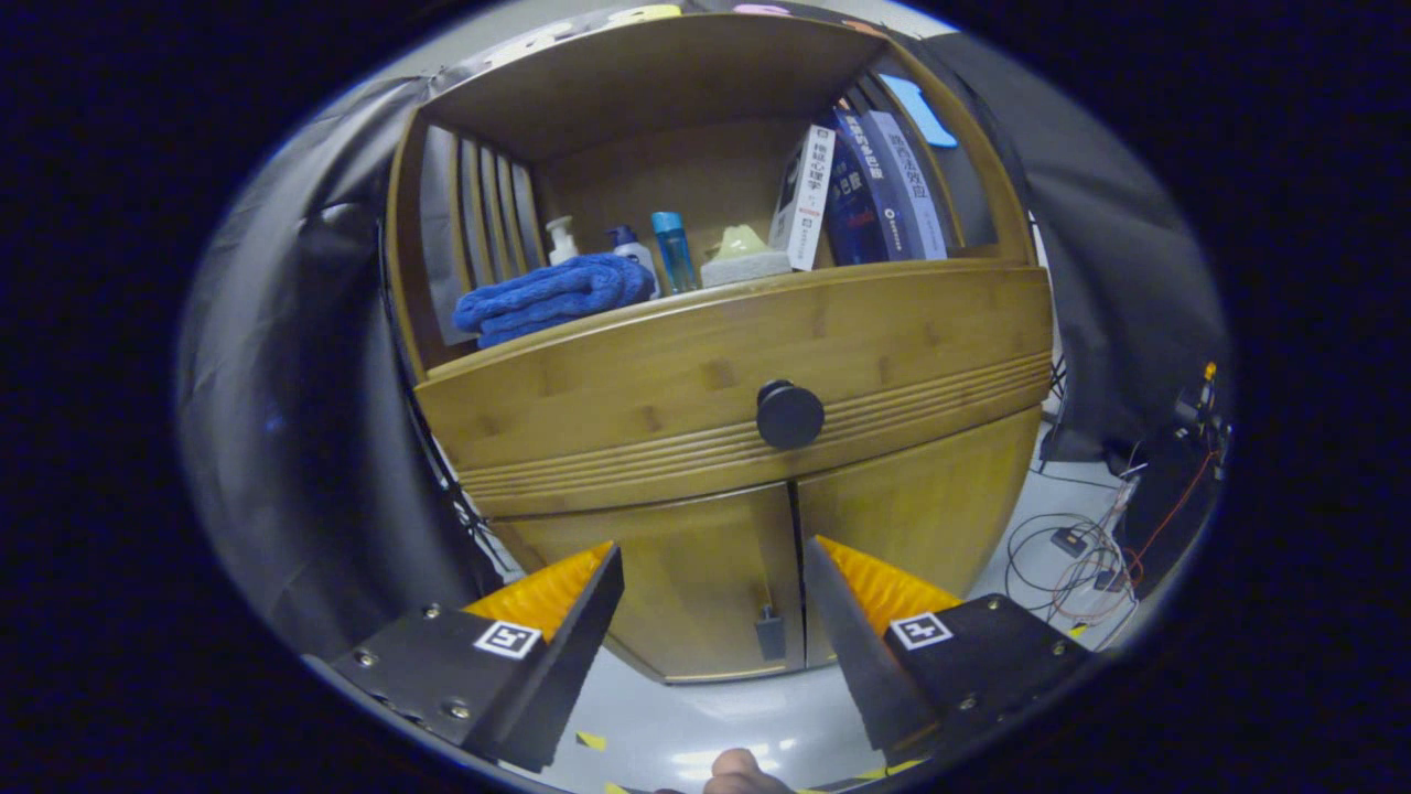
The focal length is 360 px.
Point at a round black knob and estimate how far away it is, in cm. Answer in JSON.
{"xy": [789, 414], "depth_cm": 20.1}
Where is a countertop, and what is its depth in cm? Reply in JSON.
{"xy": [772, 285], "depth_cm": 20.7}
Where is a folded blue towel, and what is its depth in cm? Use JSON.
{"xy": [551, 297], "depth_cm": 25.9}
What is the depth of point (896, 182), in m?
0.296
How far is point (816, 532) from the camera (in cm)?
28.0
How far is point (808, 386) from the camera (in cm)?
22.4
